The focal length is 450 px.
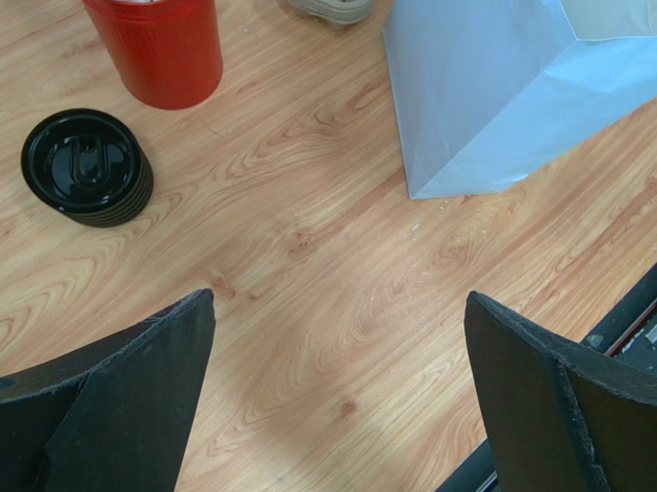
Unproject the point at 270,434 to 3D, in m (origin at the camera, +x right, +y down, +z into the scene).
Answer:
(-0.054, 0.175, 0.420)

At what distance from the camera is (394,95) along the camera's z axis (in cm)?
50.7

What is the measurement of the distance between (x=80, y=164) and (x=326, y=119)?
24.6 centimetres

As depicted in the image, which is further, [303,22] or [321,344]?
[303,22]

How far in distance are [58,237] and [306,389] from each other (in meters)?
0.275

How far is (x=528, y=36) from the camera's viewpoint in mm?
262

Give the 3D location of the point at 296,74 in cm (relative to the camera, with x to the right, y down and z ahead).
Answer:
(-3.5, -19.0, 50.2)

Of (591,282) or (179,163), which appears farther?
(591,282)

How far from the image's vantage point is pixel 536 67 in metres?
0.258

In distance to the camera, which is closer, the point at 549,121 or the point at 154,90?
the point at 549,121

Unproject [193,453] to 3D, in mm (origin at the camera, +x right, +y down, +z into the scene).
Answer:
(-122, 188, 407)

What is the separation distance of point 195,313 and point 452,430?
1.287 feet

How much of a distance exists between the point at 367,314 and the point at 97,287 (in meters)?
0.259

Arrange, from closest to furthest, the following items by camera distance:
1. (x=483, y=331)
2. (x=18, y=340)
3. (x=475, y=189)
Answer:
(x=483, y=331) < (x=18, y=340) < (x=475, y=189)

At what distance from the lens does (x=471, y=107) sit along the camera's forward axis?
1.105 feet

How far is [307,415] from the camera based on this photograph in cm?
42.9

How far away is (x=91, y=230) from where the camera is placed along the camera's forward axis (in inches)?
17.17

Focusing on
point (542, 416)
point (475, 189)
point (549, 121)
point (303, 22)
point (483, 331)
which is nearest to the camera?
point (542, 416)

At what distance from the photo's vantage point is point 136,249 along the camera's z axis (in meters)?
0.438

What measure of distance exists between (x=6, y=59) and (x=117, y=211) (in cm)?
21.9

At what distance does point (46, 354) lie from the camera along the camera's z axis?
0.407 metres

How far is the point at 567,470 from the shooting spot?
80 millimetres

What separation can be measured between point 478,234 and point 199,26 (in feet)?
1.123
